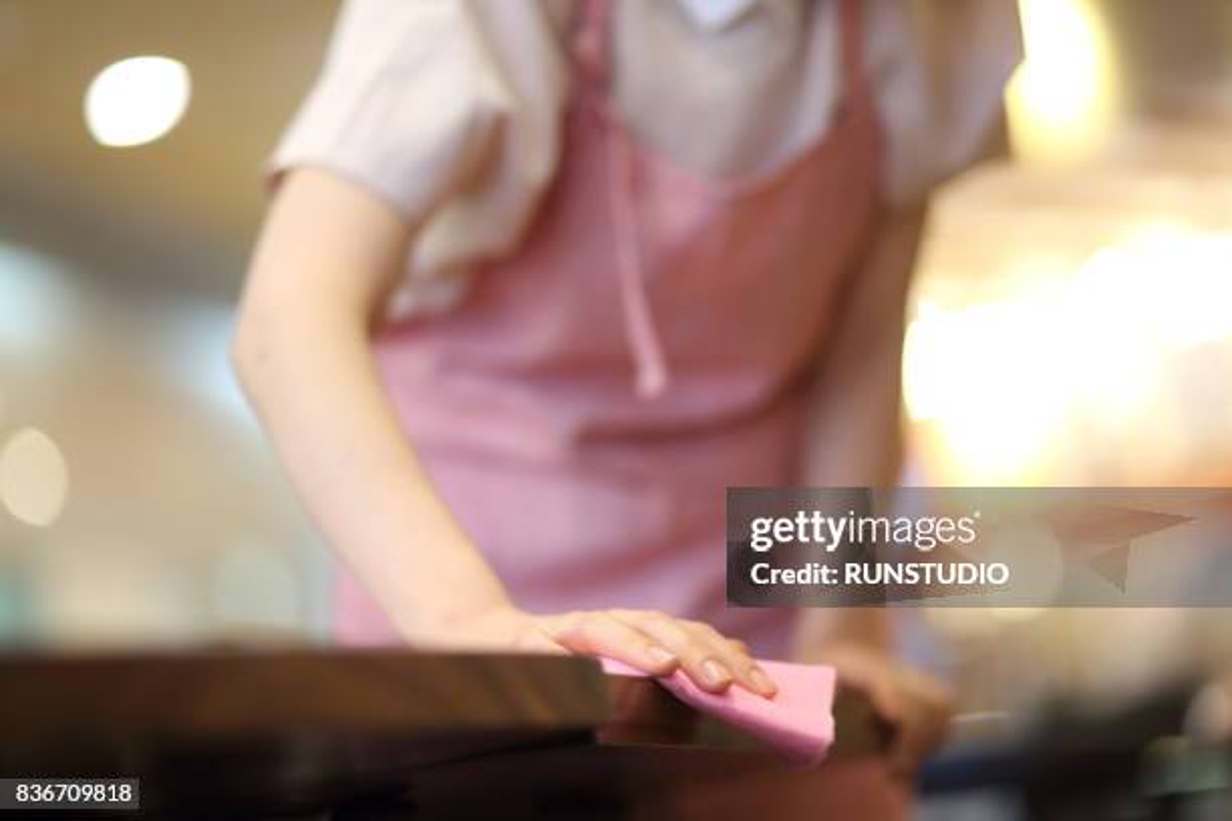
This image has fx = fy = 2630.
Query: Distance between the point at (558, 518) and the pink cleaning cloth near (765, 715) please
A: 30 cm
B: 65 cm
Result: B
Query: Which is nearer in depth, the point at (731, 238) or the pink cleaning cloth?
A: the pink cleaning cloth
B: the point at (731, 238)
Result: A
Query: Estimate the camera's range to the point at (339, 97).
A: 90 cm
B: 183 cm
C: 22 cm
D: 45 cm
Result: B
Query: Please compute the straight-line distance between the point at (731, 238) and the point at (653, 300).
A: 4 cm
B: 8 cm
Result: B
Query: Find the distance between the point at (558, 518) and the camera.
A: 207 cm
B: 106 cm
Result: A
